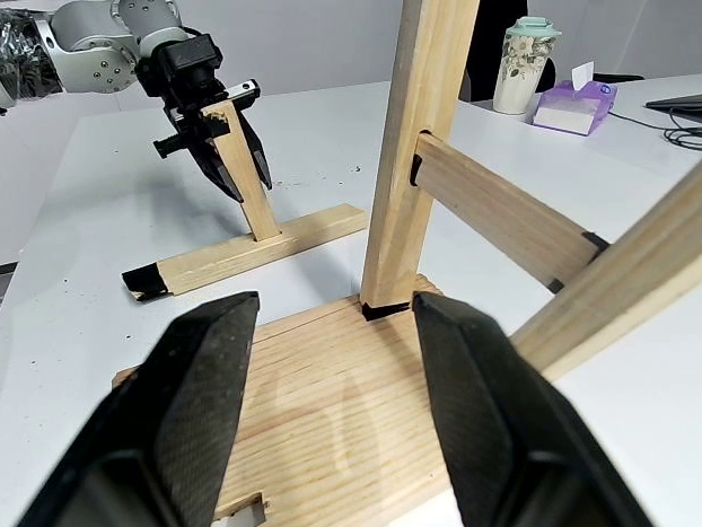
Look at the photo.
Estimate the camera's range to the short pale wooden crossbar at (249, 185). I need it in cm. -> approximately 29.8 centimetres
